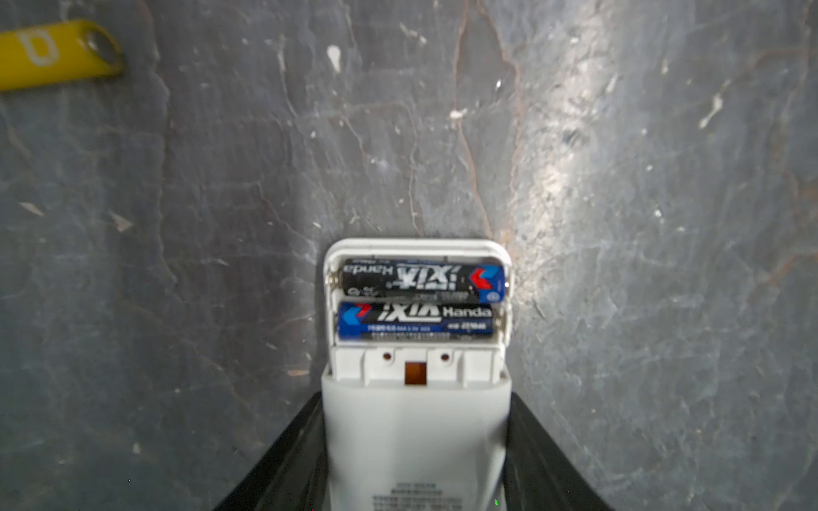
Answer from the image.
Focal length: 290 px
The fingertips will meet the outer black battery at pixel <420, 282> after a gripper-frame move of 0 in right, 2 in up and 0 in forward.
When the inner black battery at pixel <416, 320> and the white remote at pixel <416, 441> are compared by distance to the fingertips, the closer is the white remote.
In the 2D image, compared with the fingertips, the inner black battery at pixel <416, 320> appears higher.
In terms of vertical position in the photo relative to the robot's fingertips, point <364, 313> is further up.
